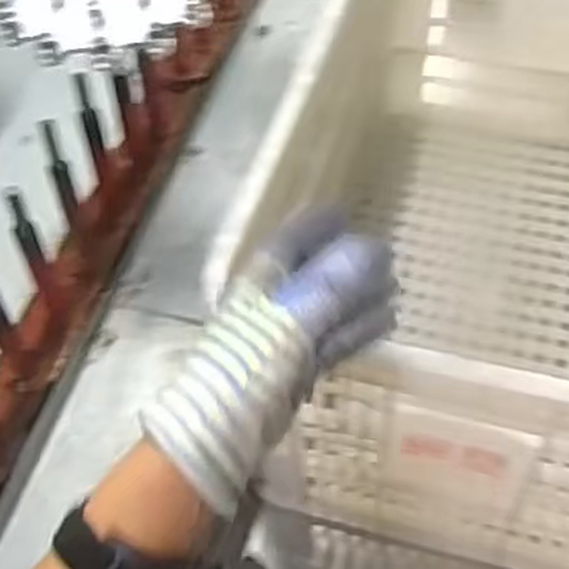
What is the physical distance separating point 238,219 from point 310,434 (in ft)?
0.57

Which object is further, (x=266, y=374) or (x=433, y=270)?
(x=433, y=270)

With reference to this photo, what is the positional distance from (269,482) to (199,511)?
1.254 ft

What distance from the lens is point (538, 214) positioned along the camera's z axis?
0.93 meters

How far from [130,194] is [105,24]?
162 mm

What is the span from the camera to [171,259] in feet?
2.29

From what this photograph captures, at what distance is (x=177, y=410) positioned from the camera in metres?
0.38

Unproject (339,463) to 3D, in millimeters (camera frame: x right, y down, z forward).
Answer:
(42, 137, 672)

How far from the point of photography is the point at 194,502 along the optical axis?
0.39 metres

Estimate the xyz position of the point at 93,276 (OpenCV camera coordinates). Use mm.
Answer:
(-145, -6, 663)

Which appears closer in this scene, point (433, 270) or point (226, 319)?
point (226, 319)

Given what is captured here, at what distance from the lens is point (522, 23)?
90.7 cm

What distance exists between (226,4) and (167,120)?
16.0 centimetres

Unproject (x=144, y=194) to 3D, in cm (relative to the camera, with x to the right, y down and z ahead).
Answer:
(-11.5, -7.4, 72.1)

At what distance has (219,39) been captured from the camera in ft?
2.70

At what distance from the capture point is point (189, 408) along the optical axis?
0.38 m

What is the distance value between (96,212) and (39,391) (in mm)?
160

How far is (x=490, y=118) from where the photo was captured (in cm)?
97.3

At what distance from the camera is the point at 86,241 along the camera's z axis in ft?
2.23

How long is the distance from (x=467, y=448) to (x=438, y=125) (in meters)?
0.48
